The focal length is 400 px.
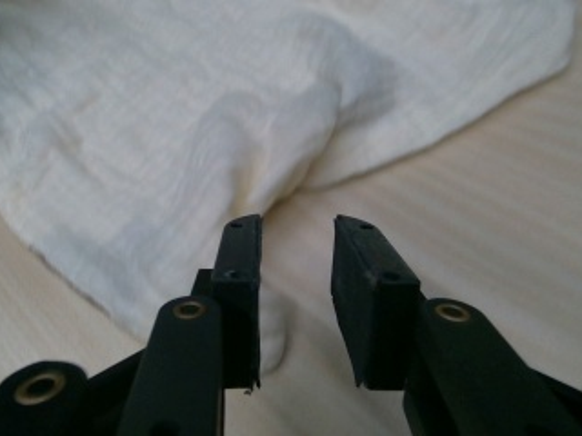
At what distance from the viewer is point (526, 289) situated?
0.448 ft

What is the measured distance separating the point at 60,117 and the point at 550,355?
229 mm

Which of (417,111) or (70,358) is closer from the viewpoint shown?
(70,358)

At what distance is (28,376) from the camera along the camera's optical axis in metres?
0.054

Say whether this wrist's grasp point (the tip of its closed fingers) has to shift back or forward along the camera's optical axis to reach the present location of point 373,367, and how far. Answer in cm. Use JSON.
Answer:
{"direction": "back", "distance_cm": 3.9}

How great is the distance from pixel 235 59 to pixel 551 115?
0.483 ft

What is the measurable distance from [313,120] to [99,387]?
146 millimetres

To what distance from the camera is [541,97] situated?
0.178 m

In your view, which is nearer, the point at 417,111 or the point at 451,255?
the point at 451,255

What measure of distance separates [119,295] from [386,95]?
0.471ft

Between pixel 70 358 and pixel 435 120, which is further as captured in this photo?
pixel 435 120

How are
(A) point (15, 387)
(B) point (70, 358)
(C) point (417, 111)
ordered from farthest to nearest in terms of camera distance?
(C) point (417, 111) > (B) point (70, 358) > (A) point (15, 387)

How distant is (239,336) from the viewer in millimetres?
74

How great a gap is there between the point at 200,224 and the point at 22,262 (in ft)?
0.249

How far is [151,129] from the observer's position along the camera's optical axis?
7.29 inches

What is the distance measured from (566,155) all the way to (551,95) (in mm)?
33

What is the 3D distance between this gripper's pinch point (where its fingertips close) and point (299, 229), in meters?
0.041

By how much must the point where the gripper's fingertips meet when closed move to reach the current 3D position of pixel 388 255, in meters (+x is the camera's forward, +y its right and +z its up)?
(-0.033, 0.020, -0.001)

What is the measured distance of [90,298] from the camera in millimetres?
144

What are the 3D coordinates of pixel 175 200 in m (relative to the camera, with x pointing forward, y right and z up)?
(0.164, -0.049, 0.007)

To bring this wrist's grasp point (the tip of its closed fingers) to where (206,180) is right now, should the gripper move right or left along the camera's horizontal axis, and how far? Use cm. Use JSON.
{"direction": "left", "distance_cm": 3.6}

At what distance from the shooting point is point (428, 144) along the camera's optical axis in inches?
6.66

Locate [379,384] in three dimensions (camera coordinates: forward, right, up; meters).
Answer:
(0.075, 0.016, -0.031)

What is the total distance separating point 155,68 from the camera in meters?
0.208

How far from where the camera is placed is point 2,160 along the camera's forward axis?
18.3cm

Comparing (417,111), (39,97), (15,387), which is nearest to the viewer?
(15,387)

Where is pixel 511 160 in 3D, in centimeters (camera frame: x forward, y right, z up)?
(16.2, 8.6, 2.3)
